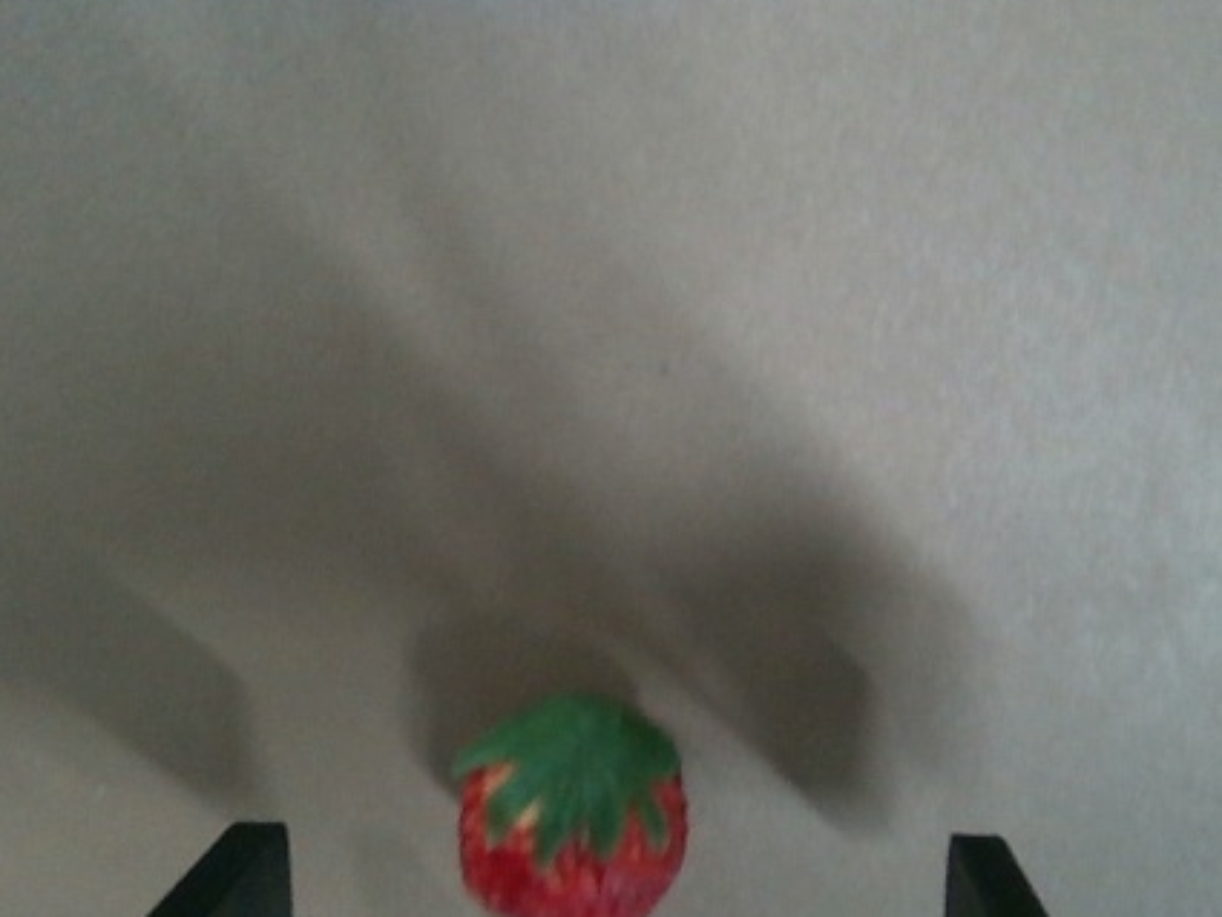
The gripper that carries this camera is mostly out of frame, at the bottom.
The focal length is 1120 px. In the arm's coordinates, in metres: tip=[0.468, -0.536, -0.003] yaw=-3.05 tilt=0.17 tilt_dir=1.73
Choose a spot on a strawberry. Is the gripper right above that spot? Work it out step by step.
Strawberry: pixel (576, 806)
Where the gripper would land: (621, 883)
Error right in the picture: about -0.004 m
Error up in the picture: about 0.027 m
Picture right, in the arm's axes = (cos(yaw), sin(yaw)) = (cos(-3.05), sin(-3.05)) = (-0.996, -0.091)
Picture up, in the arm's axes = (-sin(yaw), cos(yaw)) = (0.091, -0.996)
Move = error right * picture right + error up * picture up = -0.004 * (-0.996, -0.091) + 0.027 * (0.091, -0.996) = (0.006, -0.027) m
New position = tip + move = (0.468, -0.536) + (0.006, -0.027) = (0.474, -0.563) m
Distance to move = sqrt(0.006^2 + (-0.027)^2) = 0.028 m
Lined up (within 0.02 m)? 0.028 >= 0.02, so no
